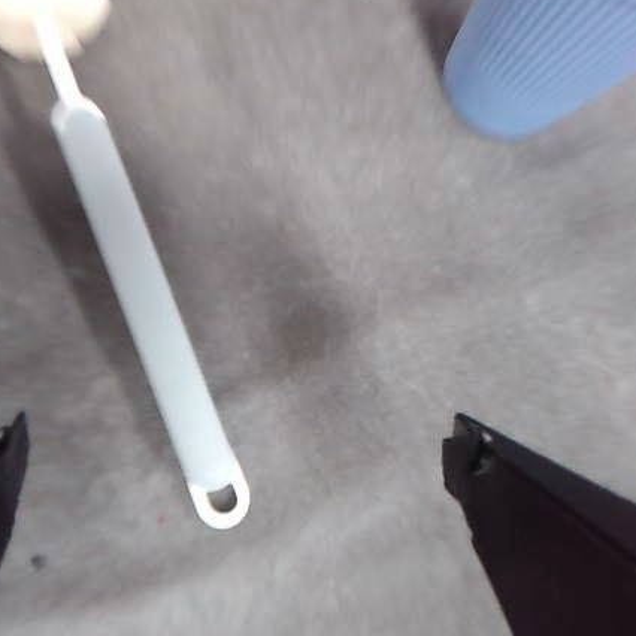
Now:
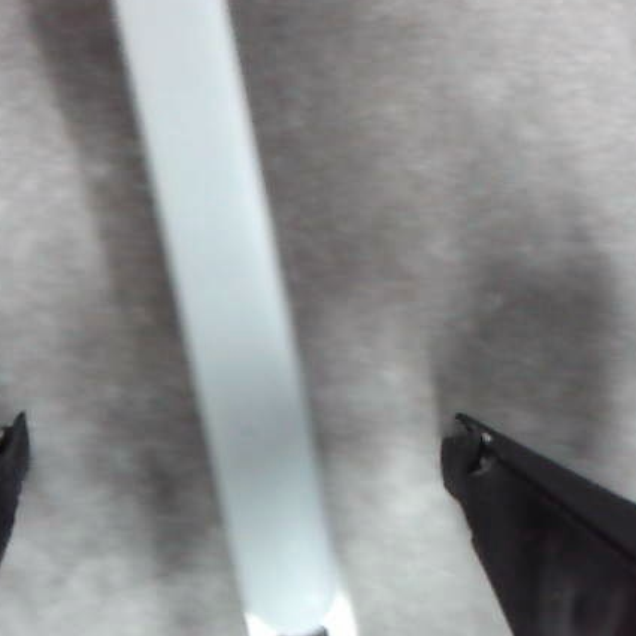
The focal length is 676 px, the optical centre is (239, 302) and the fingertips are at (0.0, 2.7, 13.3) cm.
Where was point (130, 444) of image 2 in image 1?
[112, 408]
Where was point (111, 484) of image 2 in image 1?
[105, 432]
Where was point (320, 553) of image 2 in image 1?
[220, 440]
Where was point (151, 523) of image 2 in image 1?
[132, 449]
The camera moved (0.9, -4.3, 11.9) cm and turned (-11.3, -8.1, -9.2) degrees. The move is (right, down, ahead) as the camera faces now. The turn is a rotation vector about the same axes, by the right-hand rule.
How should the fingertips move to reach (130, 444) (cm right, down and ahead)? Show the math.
In image 1: (112, 408)
Lens distortion: small
With the camera's turn undone = (112, 408) rotated by (11.3, 8.1, 9.2) degrees = (205, 260)
Disparity in y = 260 - 444 = -184 px
Pixels from centre = 260 - 302 = -42 px
Depth = (focal length · move down - pixels from centre · move ahead) / disparity = (676 · (-4.3) - (-42) · 11.9) / (-184) = (-2906.8 - (-499.8)) / (-184) = -2407 / (-184) = 13.1 cm
Right of the camera = (x - centre x) · depth / focal length = (130 - 239) · 13.1 / 676 = -2.1 cm
Down from the camera = (y - centre y) · depth / focal length = (444 - 302) · 13.1 / 676 = 2.8 cm
From the fingertips = (right, down, depth) - fingertips = (-2.1, 2.8, 13.1) - (0.0, 2.7, 13.3) = (-2.1, 0.1, -0.2) cm
Between the fingers? maybe
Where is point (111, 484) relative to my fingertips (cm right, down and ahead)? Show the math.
In image 1: (105, 432)
Lens distortion: small
With the camera's turn undone = (105, 432) rotated by (11.3, 8.1, 9.2) degrees = (196, 282)
Disparity in y = 282 - 484 = -202 px
Pixels from centre = 282 - 302 = -20 px
Depth = (focal length · move down - pixels from centre · move ahead) / disparity = (676 · (-4.3) - (-20) · 11.9) / (-202) = (-2906.8 - (-238)) / (-202) = -2668.8 / (-202) = 13.2 cm
Right of the camera = (x - centre x) · depth / focal length = (111 - 239) · 13.2 / 676 = -2.5 cm
Down from the camera = (y - centre y) · depth / focal length = (484 - 302) · 13.2 / 676 = 3.6 cm
From the fingertips = (right, down, depth) - fingertips = (-2.5, 3.6, 13.2) - (0.0, 2.7, 13.3) = (-2.5, 0.9, -0.1) cm
Between the fingers? maybe
